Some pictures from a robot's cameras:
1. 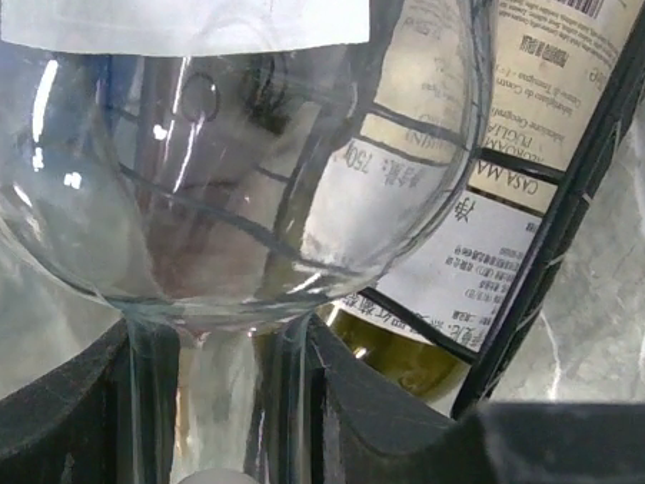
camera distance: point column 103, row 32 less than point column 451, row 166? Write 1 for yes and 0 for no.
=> 1
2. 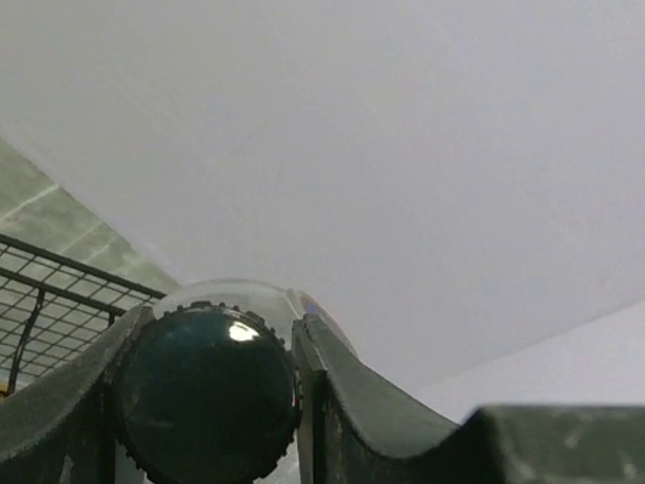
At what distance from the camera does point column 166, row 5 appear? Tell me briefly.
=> 40.1 centimetres from the camera.
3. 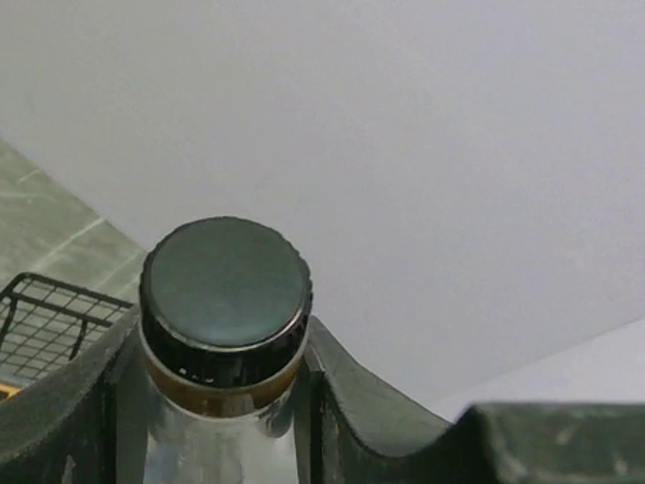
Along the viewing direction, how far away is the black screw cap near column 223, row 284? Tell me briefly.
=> Maybe 10.2 centimetres.
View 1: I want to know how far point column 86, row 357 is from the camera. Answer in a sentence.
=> I'd say 10.6 centimetres.
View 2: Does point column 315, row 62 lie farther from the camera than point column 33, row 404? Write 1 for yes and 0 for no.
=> 1
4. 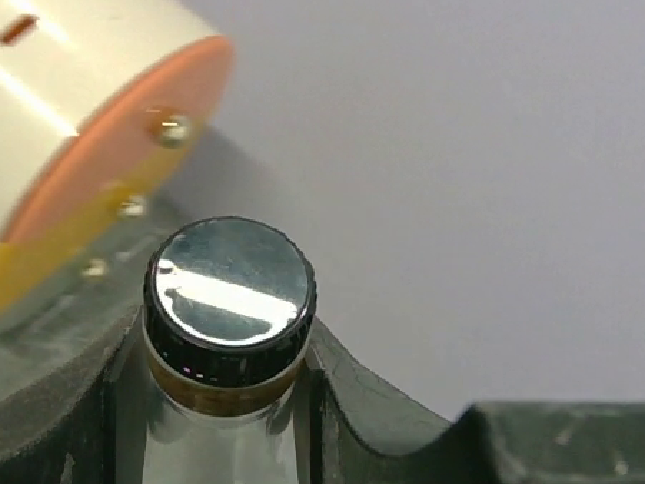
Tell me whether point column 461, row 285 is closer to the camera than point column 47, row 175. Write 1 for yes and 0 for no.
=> 0
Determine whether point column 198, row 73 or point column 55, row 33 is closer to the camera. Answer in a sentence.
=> Point column 55, row 33 sits closer.
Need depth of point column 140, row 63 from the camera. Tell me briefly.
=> About 30.5 centimetres from the camera.
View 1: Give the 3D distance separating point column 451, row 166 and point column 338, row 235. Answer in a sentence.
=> They're about 2.6 centimetres apart.
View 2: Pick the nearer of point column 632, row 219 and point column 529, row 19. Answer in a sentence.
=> It looks like point column 529, row 19 is nearer.
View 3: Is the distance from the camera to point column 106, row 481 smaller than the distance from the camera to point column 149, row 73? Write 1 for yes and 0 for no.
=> 1
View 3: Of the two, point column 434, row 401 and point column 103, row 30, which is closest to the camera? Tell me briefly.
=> Looks like point column 103, row 30.
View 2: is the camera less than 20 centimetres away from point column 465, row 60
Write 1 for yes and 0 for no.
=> 0
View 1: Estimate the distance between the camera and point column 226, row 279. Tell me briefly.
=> Approximately 10.8 centimetres.
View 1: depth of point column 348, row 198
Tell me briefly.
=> 11.1 centimetres or so.
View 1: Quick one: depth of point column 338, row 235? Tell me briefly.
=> Maybe 11.1 centimetres.
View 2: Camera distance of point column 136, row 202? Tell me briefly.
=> Estimated at 49.5 centimetres.
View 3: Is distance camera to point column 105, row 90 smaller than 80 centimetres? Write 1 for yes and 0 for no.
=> 1
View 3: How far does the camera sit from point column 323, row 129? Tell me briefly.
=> Approximately 48.4 centimetres.
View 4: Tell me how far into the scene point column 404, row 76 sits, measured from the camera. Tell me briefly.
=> Estimated at 47.6 centimetres.
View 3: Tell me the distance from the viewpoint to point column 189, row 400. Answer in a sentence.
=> The depth is 10.5 centimetres.
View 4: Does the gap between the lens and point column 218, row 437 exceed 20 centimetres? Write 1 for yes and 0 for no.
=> 0
